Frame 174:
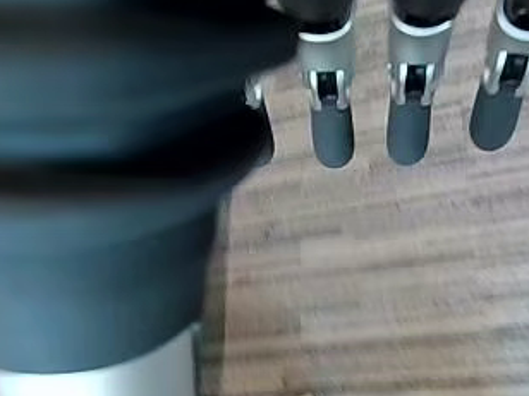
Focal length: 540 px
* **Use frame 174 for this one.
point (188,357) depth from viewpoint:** 0.090 meters.
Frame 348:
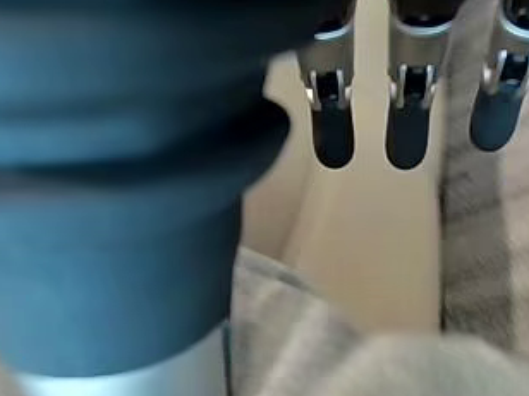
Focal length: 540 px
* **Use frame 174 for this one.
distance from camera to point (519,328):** 0.566 meters.
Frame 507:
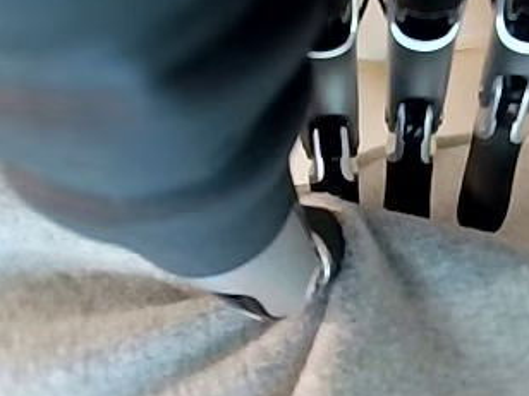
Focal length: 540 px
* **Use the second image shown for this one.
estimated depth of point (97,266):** 0.066 meters.
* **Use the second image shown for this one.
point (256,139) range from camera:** 0.064 meters.
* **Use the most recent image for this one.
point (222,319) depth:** 0.105 meters.
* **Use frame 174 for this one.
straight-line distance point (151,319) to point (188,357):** 0.019 meters.
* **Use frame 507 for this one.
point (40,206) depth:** 0.073 meters.
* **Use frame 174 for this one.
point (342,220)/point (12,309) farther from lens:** Point (342,220).
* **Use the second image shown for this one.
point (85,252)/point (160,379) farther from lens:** Point (160,379).
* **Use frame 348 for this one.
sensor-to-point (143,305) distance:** 0.072 meters.
